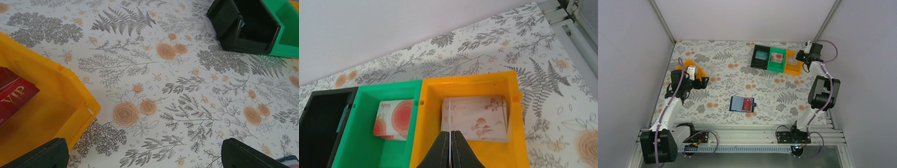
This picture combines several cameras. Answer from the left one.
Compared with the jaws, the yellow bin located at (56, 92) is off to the left.
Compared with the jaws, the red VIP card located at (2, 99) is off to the left.
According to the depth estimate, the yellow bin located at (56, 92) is 24 centimeters from the camera.
